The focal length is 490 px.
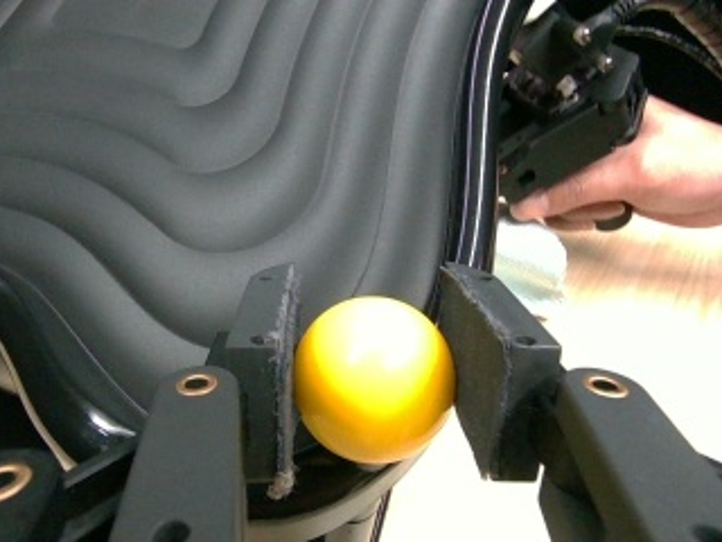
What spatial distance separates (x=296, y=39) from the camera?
0.620 ft

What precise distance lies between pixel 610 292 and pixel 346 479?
268mm

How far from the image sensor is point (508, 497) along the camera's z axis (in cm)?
21.5

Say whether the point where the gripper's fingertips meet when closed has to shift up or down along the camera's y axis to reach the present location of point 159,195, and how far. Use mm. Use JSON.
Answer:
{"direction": "up", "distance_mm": 32}

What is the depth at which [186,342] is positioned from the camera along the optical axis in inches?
4.79

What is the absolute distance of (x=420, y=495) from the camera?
21.2 cm

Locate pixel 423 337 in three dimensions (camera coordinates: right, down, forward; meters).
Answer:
(0.011, 0.012, 0.091)

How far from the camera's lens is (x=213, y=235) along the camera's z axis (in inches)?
5.86

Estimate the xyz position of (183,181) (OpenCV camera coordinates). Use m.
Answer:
(-0.060, -0.030, 0.161)

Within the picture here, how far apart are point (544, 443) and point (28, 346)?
0.097m

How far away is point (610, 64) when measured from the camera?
21.4 cm

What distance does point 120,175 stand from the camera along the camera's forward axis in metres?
0.160

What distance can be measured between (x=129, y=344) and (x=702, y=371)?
290 millimetres

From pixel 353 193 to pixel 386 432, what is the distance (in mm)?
94

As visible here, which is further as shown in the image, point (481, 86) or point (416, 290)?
point (481, 86)

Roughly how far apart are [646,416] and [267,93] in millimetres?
160

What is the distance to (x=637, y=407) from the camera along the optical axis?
6.7cm

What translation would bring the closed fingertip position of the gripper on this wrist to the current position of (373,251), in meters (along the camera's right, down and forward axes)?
(0.002, -0.013, 0.036)

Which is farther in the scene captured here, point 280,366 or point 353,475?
point 353,475

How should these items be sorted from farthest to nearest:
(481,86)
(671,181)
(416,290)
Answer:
(671,181)
(481,86)
(416,290)

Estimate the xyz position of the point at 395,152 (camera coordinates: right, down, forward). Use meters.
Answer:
(0.012, -0.040, 0.167)

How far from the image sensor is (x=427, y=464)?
222mm

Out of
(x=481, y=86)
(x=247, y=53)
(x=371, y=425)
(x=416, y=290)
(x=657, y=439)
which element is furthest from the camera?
(x=247, y=53)

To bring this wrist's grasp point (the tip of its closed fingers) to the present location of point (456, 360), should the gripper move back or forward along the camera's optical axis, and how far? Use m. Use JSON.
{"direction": "back", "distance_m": 0.020}

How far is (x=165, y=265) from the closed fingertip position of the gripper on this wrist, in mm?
63

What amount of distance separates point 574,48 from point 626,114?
0.041 metres

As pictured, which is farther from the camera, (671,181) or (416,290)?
(671,181)
